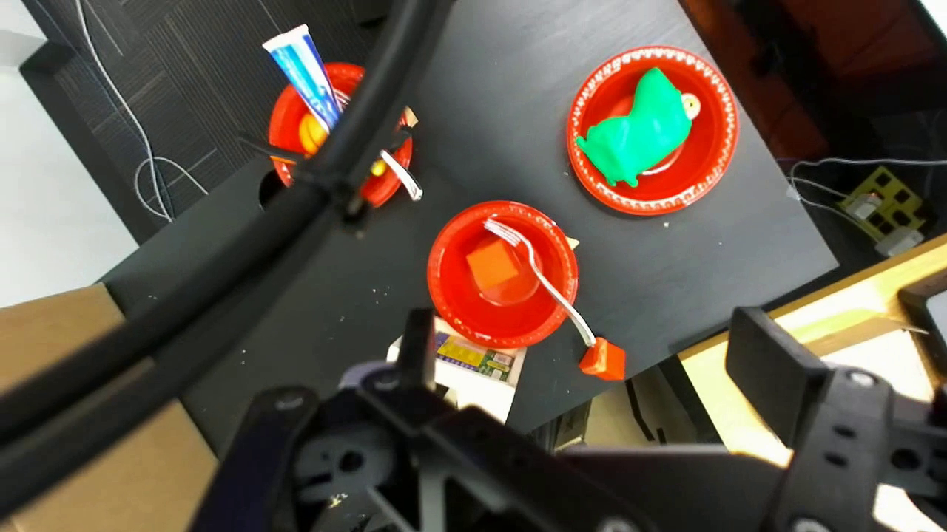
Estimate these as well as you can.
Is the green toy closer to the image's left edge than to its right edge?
No.
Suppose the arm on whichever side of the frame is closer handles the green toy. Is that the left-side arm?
No.
